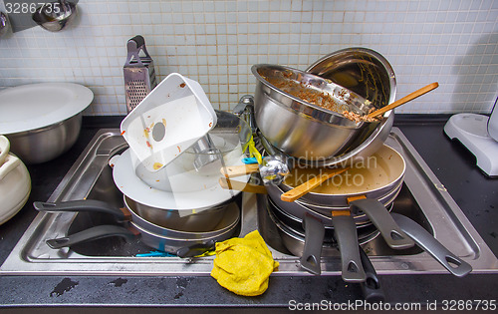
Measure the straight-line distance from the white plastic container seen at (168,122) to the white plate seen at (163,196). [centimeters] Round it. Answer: 16
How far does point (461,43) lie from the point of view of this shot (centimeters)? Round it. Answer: 107
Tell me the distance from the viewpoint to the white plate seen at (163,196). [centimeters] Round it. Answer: 88
